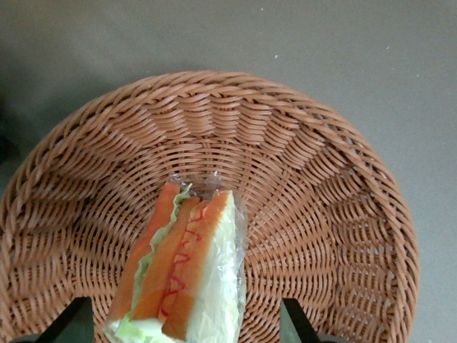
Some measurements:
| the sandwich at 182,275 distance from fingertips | 20 millimeters |
